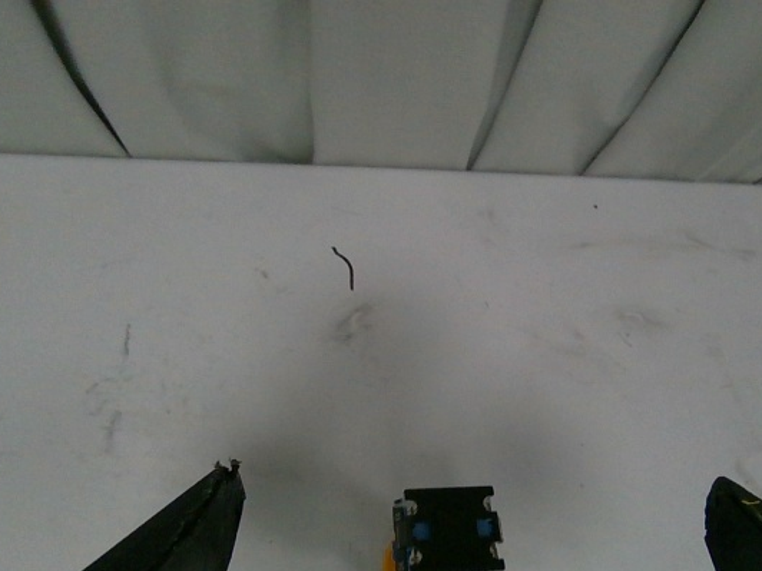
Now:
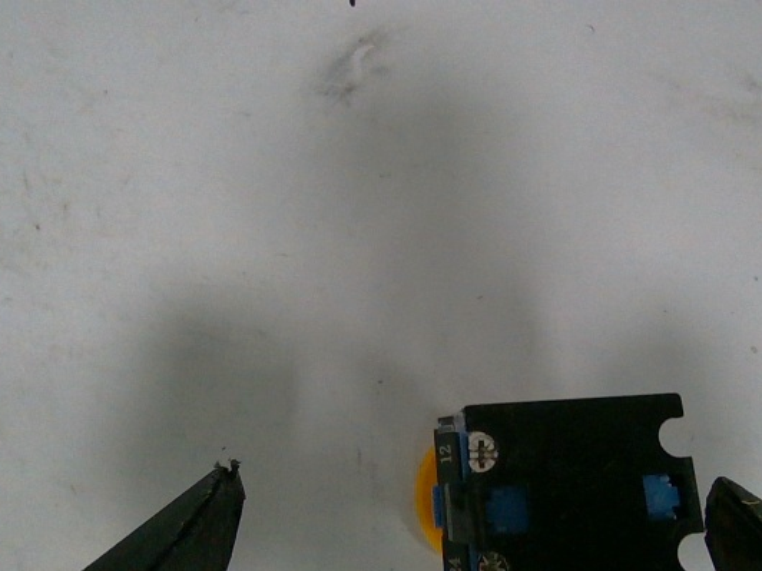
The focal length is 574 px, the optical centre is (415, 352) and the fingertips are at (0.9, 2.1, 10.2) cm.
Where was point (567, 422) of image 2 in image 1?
[445, 496]
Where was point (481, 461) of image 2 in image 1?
[411, 511]
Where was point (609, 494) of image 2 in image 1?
[464, 526]
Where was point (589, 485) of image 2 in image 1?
[455, 522]
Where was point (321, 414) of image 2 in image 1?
[328, 521]
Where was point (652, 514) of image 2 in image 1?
[480, 534]
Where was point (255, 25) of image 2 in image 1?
[297, 300]
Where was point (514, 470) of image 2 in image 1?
[424, 515]
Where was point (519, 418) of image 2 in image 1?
[426, 494]
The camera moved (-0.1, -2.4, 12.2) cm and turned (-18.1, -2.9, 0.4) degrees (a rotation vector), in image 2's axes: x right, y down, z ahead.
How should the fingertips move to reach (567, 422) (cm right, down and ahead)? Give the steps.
In image 1: (445, 496)
Lens distortion: small
With the camera's turn undone = (445, 496) rotated by (18.1, 2.9, -0.4) degrees = (474, 312)
Shift in y = 312 − 422 = -110 px
Pixels from centre = 312 − 352 = -40 px
Depth = (focal length × move down − pixels from centre × move ahead) / shift = (574 × (-2.4) − (-40) × 12.2) / (-110) = (-1377.6 − (-488)) / (-110) = -889.6 / (-110) = 8.1 cm
Right of the camera = (x − centre x) × depth / focal length = (567 − 415) × 8.1 / 574 = 2.1 cm
Down from the camera = (y − centre y) × depth / focal length = (422 − 352) × 8.1 / 574 = 1.0 cm
Offset = (right, down, depth) − fingertips = (2.1, 1.0, 8.1) − (0.9, 2.1, 10.2) = (1.2, -1.1, -2.1) cm
Between the fingers? no
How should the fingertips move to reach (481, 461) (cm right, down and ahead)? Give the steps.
In image 1: (411, 511)
Lens distortion: small
With the camera's turn undone = (411, 511) rotated by (18.1, 2.9, -0.4) degrees = (440, 326)
Shift in y = 326 − 461 = -135 px
Pixels from centre = 326 − 352 = -26 px
Depth = (focal length × move down − pixels from centre × move ahead) / shift = (574 × (-2.4) − (-26) × 12.2) / (-135) = (-1377.6 − (-317.2)) / (-135) = -1060.4 / (-135) = 7.9 cm
Right of the camera = (x − centre x) × depth / focal length = (481 − 415) × 7.9 / 574 = 0.9 cm
Down from the camera = (y − centre y) × depth / focal length = (461 − 352) × 7.9 / 574 = 1.5 cm
Offset = (right, down, depth) − fingertips = (0.9, 1.5, 7.9) − (0.9, 2.1, 10.2) = (0.0, -0.6, -2.3) cm
Between the fingers? maybe
